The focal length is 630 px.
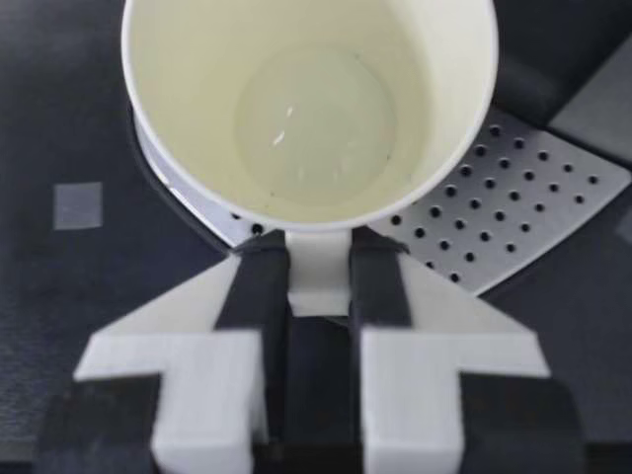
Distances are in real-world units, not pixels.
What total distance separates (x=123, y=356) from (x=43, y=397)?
0.198m

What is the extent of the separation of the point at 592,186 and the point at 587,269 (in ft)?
0.136

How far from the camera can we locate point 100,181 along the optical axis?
0.254 meters

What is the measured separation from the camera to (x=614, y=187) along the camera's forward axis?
0.723 ft

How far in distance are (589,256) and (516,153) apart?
5.7cm

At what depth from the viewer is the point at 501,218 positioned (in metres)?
0.219

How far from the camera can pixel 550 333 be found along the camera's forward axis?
244 mm

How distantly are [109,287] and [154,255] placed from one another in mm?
22

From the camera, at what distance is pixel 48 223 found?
252 mm

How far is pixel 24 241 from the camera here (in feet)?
0.822

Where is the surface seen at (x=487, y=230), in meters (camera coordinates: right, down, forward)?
(0.060, -0.005, 0.216)

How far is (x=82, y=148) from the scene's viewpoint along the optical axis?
0.256m

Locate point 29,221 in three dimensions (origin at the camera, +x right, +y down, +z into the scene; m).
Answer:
(-0.114, -0.010, 0.252)

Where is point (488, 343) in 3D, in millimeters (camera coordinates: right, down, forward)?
(19, 11, 69)

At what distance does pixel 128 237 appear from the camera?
0.250 meters

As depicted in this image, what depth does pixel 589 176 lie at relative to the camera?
22.0 centimetres

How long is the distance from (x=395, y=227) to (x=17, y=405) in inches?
6.27

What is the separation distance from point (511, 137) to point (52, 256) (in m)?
0.181
